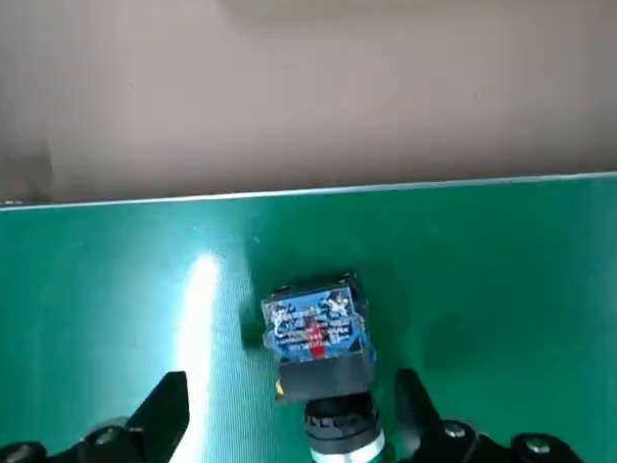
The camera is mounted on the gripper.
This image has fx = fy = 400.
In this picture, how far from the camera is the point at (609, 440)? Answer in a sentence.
That's 0.147 m.
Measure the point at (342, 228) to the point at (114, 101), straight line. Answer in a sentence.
My estimate is 0.175 m.
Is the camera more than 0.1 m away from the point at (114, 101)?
Yes
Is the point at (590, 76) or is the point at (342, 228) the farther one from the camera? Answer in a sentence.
The point at (590, 76) is farther.
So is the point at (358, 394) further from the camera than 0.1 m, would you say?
Yes
